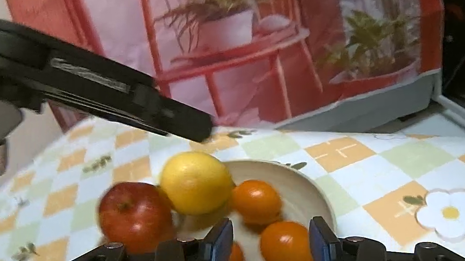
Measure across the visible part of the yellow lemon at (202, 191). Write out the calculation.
Real size ≈ 5.9 cm
Endpoints: (178, 154), (216, 212)
Size in pixels = √((216 − 178)² + (212 − 154)²) = 69 px
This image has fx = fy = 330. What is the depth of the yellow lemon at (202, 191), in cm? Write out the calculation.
Distance = focal length × real size / size in pixels = 330 × 5.9 / 69 = 28.2 cm
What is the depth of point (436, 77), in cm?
107.8
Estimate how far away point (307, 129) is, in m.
1.019
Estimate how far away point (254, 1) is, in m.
0.780
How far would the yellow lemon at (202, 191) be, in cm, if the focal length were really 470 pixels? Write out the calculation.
Distance = focal length × real size / size in pixels = 470 × 5.9 / 69 = 40.2 cm
